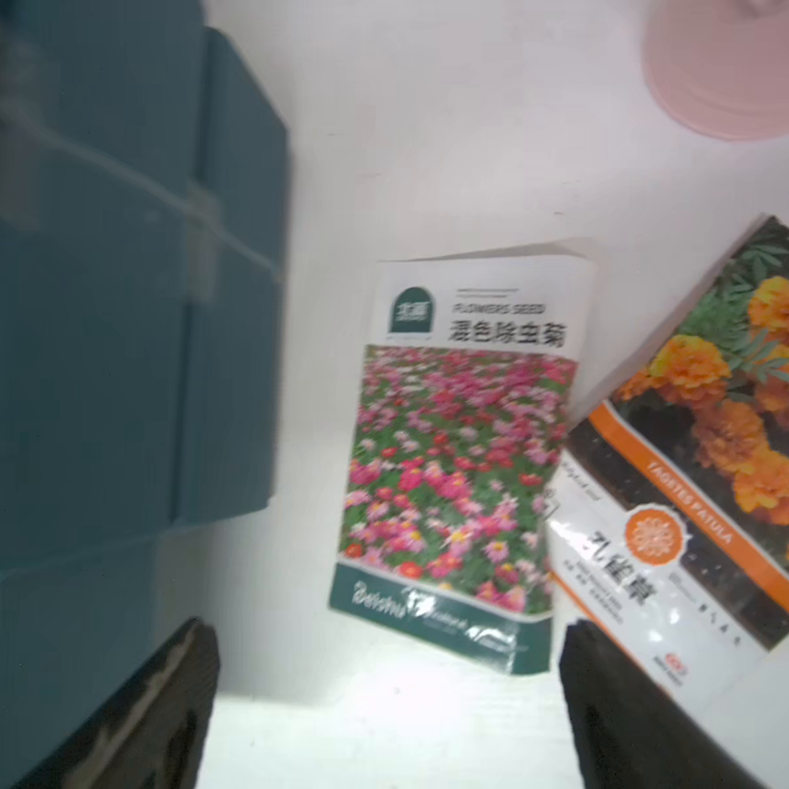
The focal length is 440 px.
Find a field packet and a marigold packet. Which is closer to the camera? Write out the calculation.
Field packet: at (463, 470), depth ≈ 20.3 cm
Marigold packet: at (782, 423), depth ≈ 18.2 cm
Comparison: 18.2 < 20.3
Closer to the camera: marigold packet
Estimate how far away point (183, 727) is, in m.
0.081
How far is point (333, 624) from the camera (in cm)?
22.3
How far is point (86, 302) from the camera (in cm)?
13.1
